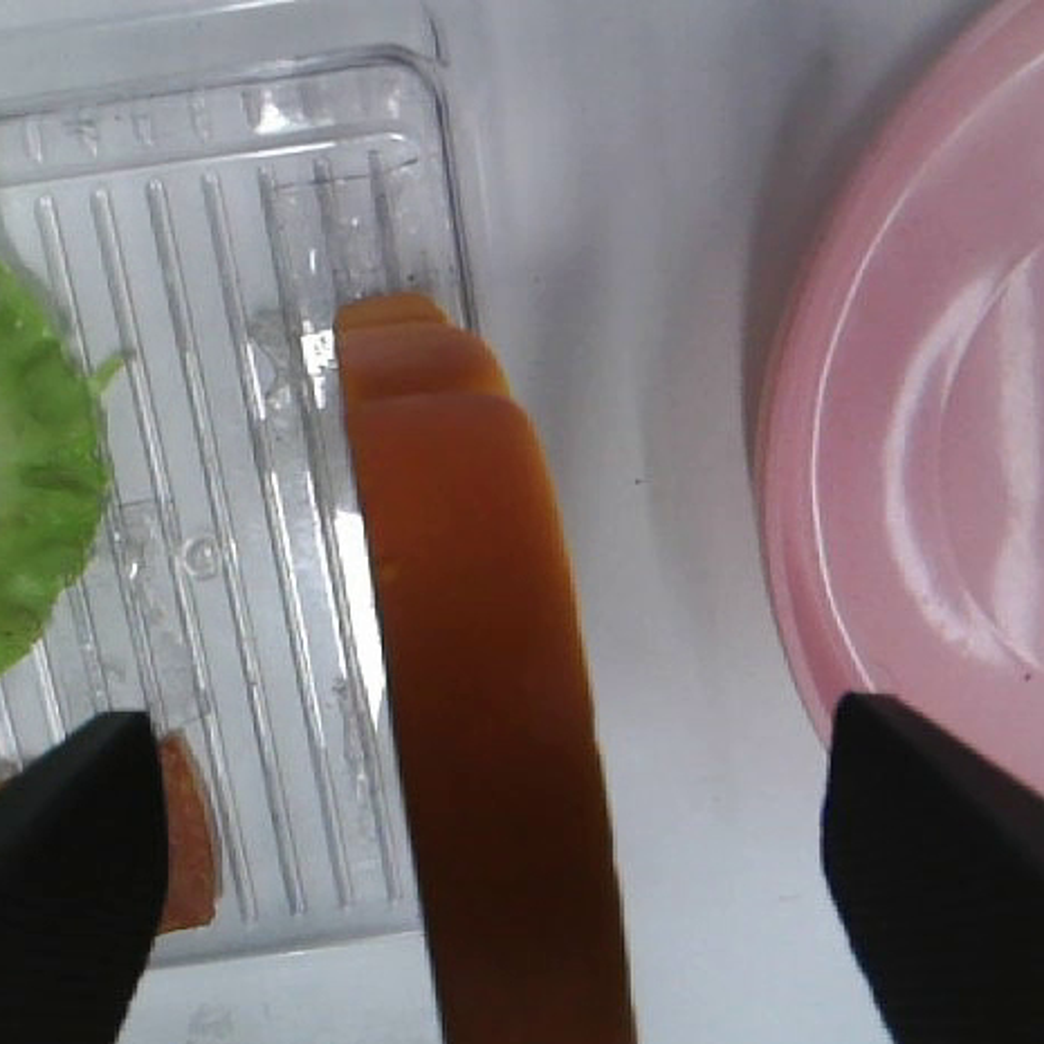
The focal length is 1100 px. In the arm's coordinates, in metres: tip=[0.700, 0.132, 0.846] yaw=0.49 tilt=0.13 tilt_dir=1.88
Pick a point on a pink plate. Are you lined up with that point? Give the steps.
Pink plate: at (988, 414)
Spot straight below the gripper: (487, 781)
Gap right in the image: about 0.105 m
Gap up in the image: about 0.023 m
Image right, in the arm's axes = (cos(yaw), sin(yaw)) = (cos(0.49), sin(0.49)) = (0.882, 0.471)
Image up, in the arm's axes = (-sin(yaw), cos(yaw)) = (-0.471, 0.882)
Move = gap right * image right + gap up * image up = 0.105 * (0.882, 0.471) + 0.023 * (-0.471, 0.882) = (0.082, 0.070) m
New position = tip + move = (0.700, 0.132) + (0.082, 0.070) = (0.782, 0.202) m
Distance to move = sqrt(0.082^2 + 0.070^2) = 0.108 m
Lined up (within 0.02 m)? 0.108 >= 0.02, so no
